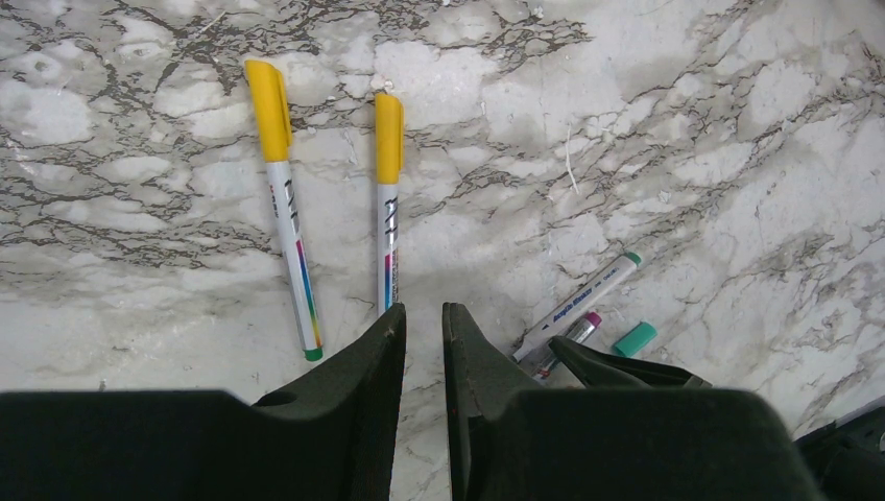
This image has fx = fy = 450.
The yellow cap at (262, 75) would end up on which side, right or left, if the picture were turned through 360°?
Left.
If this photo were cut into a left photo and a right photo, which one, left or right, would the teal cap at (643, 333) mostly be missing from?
Left.
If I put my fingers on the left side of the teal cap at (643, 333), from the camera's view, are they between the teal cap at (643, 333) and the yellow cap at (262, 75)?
Yes.
